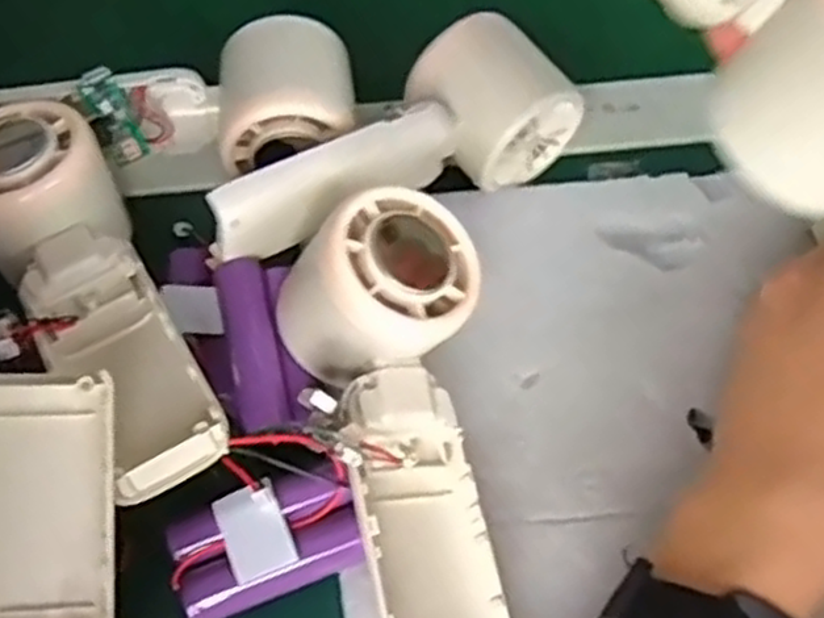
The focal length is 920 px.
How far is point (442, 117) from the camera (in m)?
0.34
